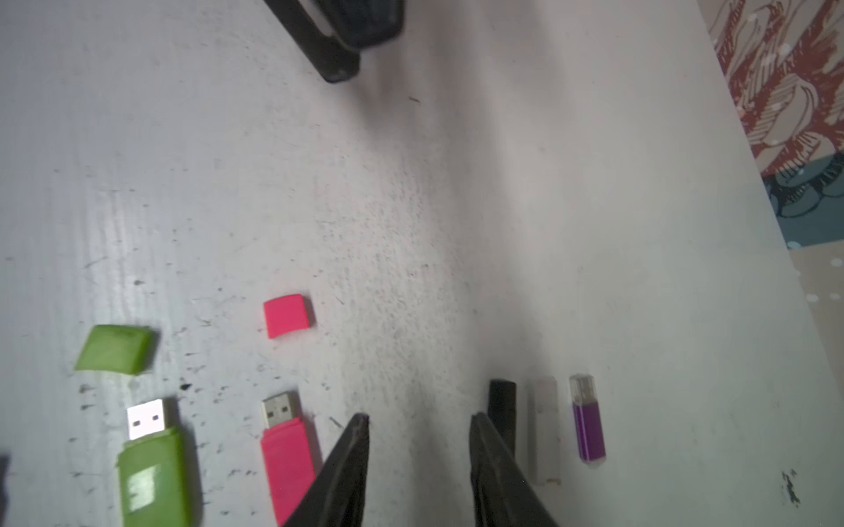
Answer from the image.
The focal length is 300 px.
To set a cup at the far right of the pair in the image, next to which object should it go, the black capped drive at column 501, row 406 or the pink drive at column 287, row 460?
The black capped drive.
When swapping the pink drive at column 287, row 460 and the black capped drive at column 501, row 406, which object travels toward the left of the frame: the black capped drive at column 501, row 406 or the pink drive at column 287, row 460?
The black capped drive.
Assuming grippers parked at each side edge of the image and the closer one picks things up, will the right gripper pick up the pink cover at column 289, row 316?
No.
